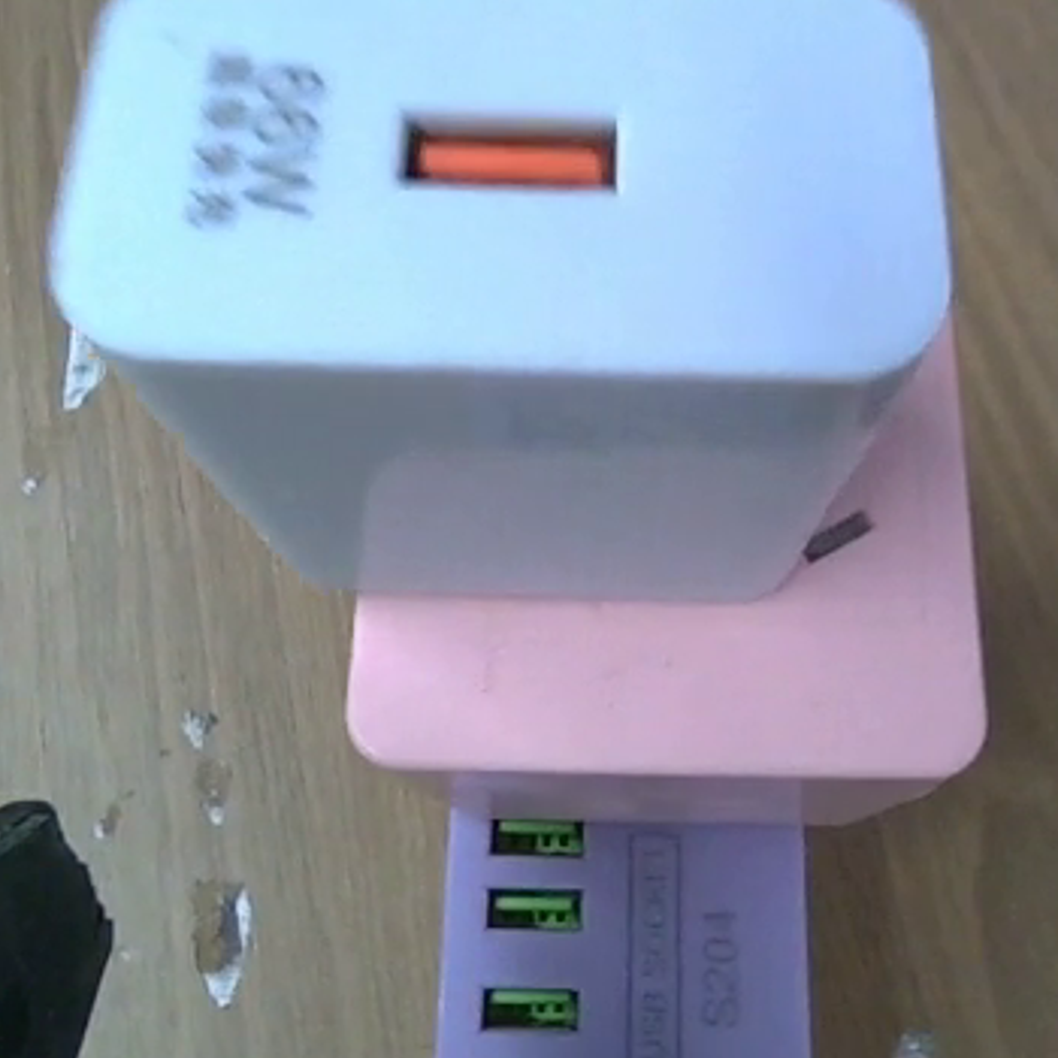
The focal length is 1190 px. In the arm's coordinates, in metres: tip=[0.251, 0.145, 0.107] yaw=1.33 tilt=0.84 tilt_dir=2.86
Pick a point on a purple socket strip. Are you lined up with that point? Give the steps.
Purple socket strip: at (636, 1002)
Going straight down, the gripper lands at: (612, 892)
Gap right in the picture ≈ 0.003 m
Gap up in the picture ≈ -0.014 m
Picture right, in the arm's axes = (cos(yaw), sin(yaw)) = (cos(1.33), sin(1.33)) = (0.238, 0.971)
Picture up, in the arm's axes = (-sin(yaw), cos(yaw)) = (-0.971, 0.238)
Move = gap right * picture right + gap up * picture up = 0.003 * (0.238, 0.971) + (-0.014) * (-0.971, 0.238) = (0.014, 0.000) m
New position = tip + move = (0.251, 0.145) + (0.014, 0.000) = (0.265, 0.145) m
Length of the move = sqrt(0.014^2 + 0.000^2) = 0.014 m
Lined up (within 0.02 m)? 0.014 < 0.02, so yes
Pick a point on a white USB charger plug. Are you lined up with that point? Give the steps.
White USB charger plug: at (512, 306)
Going straight down, the gripper lands at: (612, 892)
Gap right in the picture ≈ -0.008 m
Gap up in the picture ≈ 0.027 m
Picture right, in the arm's axes = (cos(yaw), sin(yaw)) = (cos(1.33), sin(1.33)) = (0.238, 0.971)
Picture up, in the arm's axes = (-sin(yaw), cos(yaw)) = (-0.971, 0.238)
Move = gap right * picture right + gap up * picture up = -0.008 * (0.238, 0.971) + 0.027 * (-0.971, 0.238) = (-0.028, -0.001) m
New position = tip + move = (0.251, 0.145) + (-0.028, -0.001) = (0.223, 0.144) m
Length of the move = sqrt((-0.028)^2 + (-0.001)^2) = 0.028 m
Lined up (within 0.02 m)? 0.028 >= 0.02, so no
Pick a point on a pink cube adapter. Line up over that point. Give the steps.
Pink cube adapter: at (669, 681)
Going straight down, the gripper lands at: (612, 892)
Gap right in the picture ≈ 0.004 m
Gap up in the picture ≈ 0.016 m
Picture right, in the arm's axes = (cos(yaw), sin(yaw)) = (cos(1.33), sin(1.33)) = (0.238, 0.971)
Picture up, in the arm's axes = (-sin(yaw), cos(yaw)) = (-0.971, 0.238)
Move = gap right * picture right + gap up * picture up = 0.004 * (0.238, 0.971) + 0.016 * (-0.971, 0.238) = (-0.015, 0.008) m
New position = tip + move = (0.251, 0.145) + (-0.015, 0.008) = (0.236, 0.153) m
Length of the move = sqrt((-0.015)^2 + 0.008^2) = 0.017 m
Lined up to begin with (within 0.02 m)? 0.017 < 0.02, so yes
